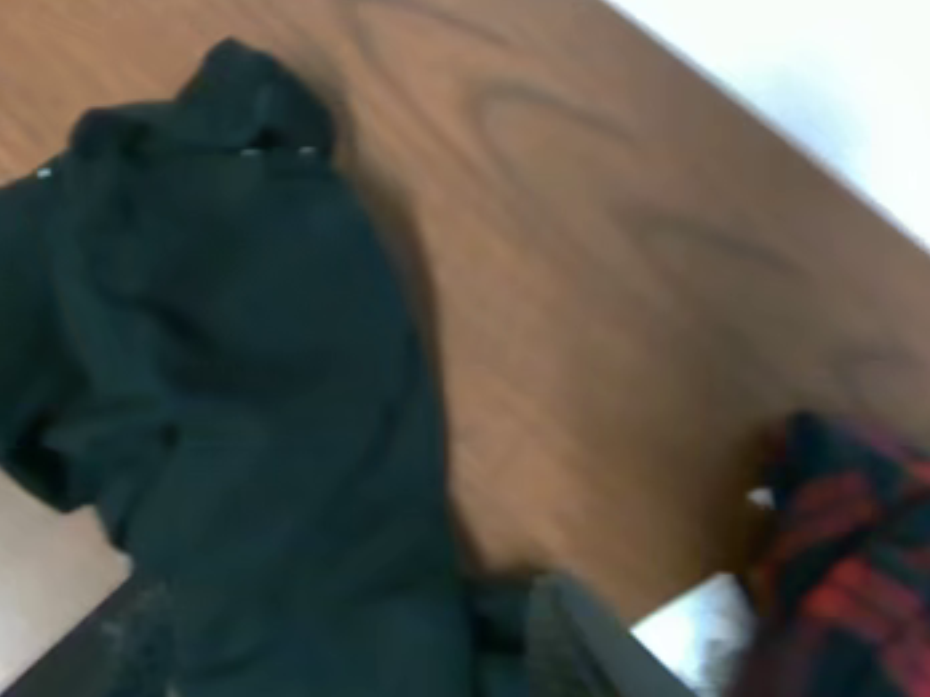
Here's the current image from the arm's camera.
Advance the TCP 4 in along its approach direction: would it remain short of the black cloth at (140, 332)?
Yes
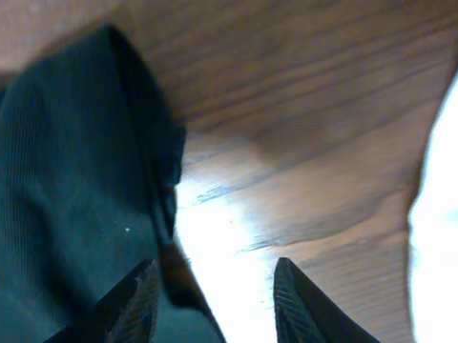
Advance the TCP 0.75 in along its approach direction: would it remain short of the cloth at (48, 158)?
Yes
